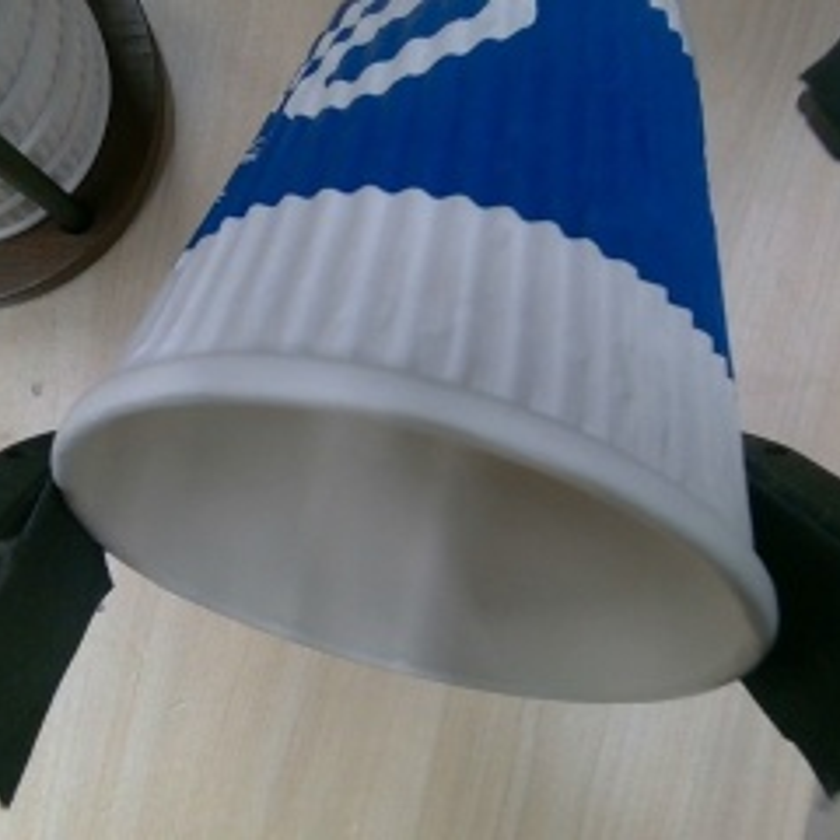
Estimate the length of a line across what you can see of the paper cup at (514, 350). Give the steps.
Real span ~ 4.9 cm
Edges: (131, 350), (726, 350)
Apparent span = 726 - 131 = 595 px
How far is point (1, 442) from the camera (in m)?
0.201
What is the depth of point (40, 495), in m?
0.080
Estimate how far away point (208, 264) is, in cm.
6.3
